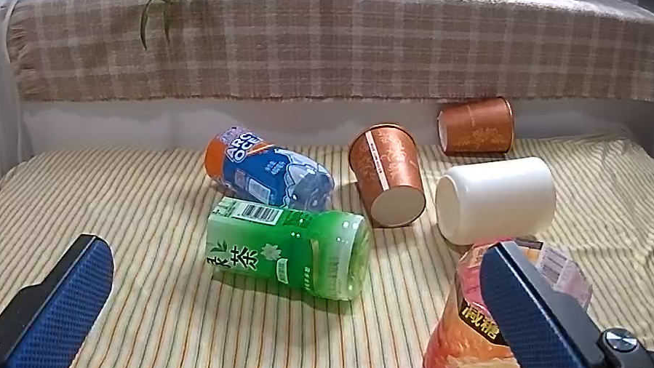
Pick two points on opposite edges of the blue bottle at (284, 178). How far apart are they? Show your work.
Actual size ≈ 11.1 cm
Opposite edges: (223, 158), (330, 194)
Size in pixels = √((330 − 223)² + (194 − 158)²) = 113 px
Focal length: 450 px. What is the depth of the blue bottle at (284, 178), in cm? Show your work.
Distance = focal length × actual size ÷ size in pixels = 450 × 11.1 ÷ 113 = 44.2 cm
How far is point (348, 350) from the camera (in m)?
0.281
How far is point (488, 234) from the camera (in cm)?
34.2
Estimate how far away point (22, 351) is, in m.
0.064
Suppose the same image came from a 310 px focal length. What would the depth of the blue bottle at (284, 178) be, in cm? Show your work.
Distance = focal length × actual size ÷ size in pixels = 310 × 11.1 ÷ 113 = 30.5 cm
